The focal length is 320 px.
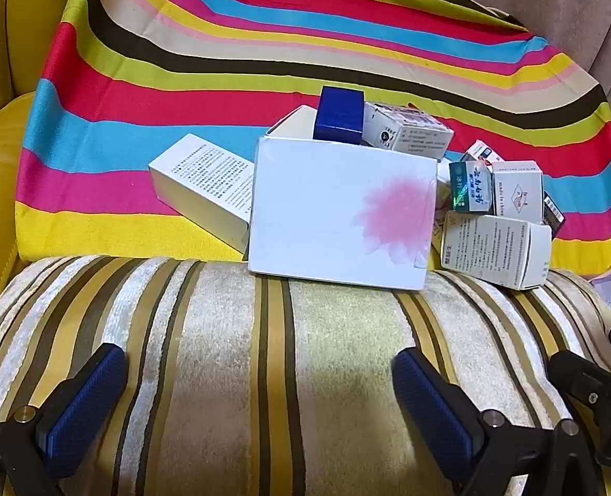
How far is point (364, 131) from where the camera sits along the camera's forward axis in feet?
0.628

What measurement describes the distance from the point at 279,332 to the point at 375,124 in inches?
5.37

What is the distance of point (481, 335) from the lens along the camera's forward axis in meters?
0.126

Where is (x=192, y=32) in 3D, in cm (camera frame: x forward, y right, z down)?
(36.5, -15.1, -31.5)

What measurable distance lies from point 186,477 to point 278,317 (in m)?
0.070

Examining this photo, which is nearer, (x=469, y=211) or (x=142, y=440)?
(x=142, y=440)

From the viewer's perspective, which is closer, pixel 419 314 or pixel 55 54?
pixel 419 314

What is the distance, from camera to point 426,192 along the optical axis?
0.480 feet

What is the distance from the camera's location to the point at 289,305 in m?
0.132

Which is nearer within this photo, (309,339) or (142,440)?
(142,440)

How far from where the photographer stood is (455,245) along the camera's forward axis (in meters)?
0.201

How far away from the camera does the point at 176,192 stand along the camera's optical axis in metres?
0.190

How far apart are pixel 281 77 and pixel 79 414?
1.210 ft

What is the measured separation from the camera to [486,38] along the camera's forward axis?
0.523 meters

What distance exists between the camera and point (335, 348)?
0.375ft

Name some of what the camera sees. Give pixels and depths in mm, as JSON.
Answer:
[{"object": "dark blue box", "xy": [338, 116], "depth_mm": 176}, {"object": "striped cushion", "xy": [265, 387], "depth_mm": 97}, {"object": "long white box", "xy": [209, 185], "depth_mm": 181}, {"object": "pink flower", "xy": [400, 213], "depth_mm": 146}, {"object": "rainbow-striped cloth", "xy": [265, 50], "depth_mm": 378}]

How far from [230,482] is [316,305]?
3.18 inches

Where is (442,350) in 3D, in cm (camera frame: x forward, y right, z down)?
(11.8, 5.7, 4.1)
